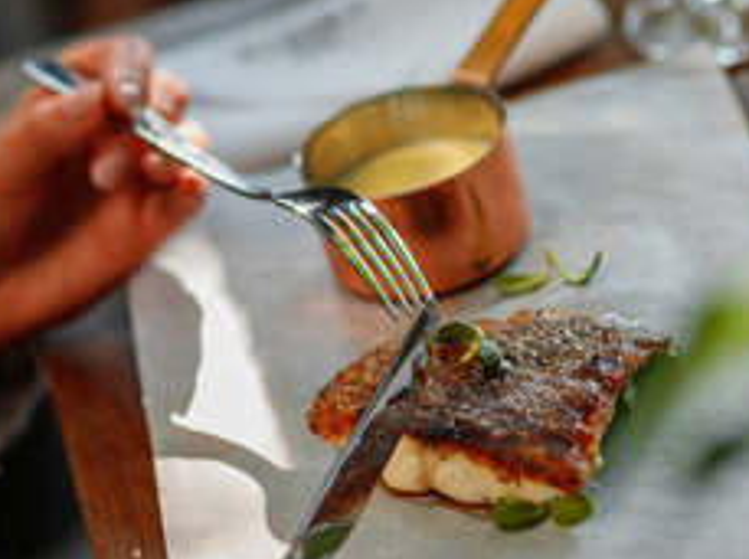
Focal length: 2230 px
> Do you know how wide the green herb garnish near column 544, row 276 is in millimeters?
14 millimetres
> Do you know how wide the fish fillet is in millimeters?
69 millimetres
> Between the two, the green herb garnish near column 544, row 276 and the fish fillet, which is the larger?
The fish fillet
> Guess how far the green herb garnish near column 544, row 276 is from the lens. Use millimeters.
951 millimetres
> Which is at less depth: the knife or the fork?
The knife
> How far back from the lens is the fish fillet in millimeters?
848 millimetres
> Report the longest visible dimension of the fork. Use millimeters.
193 millimetres
